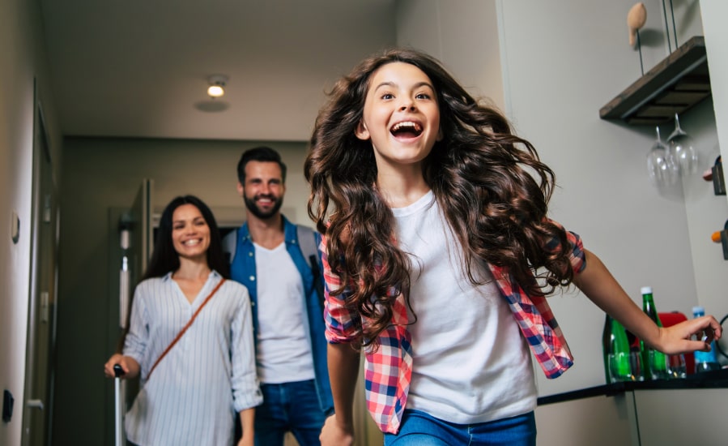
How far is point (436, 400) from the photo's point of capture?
4.12 feet

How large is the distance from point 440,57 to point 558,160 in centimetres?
77

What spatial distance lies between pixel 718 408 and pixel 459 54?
1.44 meters

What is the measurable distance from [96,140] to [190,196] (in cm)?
275

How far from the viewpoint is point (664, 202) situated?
235cm

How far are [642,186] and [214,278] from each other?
4.72ft

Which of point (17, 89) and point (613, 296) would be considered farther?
point (17, 89)

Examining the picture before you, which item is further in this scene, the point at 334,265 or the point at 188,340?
the point at 188,340

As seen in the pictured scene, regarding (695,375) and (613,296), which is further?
(695,375)

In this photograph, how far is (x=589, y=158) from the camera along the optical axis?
2.28m

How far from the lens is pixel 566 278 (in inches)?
50.5

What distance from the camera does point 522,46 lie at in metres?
2.28

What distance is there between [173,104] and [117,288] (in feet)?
4.32

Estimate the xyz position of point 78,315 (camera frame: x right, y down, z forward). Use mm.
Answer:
(-1880, 606, 4859)

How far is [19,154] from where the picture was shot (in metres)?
2.57

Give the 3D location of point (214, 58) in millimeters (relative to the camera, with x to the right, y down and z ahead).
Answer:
(-781, -859, 3861)

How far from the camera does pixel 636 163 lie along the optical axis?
2330 millimetres

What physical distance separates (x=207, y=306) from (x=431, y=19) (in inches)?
55.1

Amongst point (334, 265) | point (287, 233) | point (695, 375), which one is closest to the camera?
point (334, 265)

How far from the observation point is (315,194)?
55.9 inches

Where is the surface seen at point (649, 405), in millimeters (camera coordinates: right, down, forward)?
(742, 472, 1913)

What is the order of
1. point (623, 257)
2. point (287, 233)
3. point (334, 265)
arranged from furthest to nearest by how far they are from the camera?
point (287, 233)
point (623, 257)
point (334, 265)

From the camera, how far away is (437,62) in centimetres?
149
